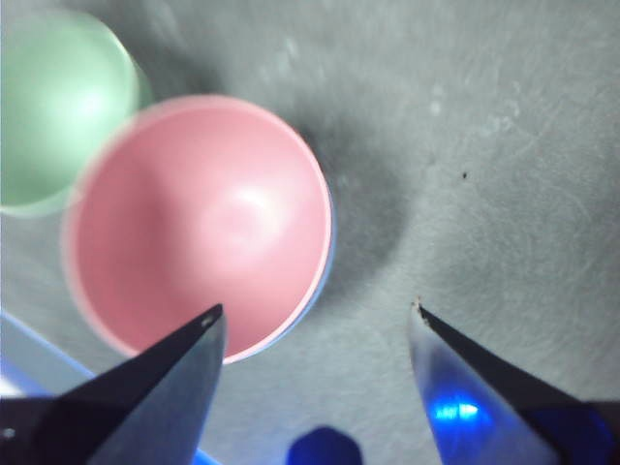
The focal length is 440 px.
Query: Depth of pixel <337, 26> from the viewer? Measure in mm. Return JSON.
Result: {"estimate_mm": 347}
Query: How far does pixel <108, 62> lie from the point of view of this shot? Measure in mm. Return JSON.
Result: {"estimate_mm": 349}
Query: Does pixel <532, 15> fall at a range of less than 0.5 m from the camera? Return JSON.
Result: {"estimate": true}
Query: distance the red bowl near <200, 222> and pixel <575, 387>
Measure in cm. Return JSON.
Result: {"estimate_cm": 26.6}
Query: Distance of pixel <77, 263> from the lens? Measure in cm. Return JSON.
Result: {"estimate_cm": 24.6}
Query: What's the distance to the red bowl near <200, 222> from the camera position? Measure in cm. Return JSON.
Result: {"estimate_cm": 31.5}
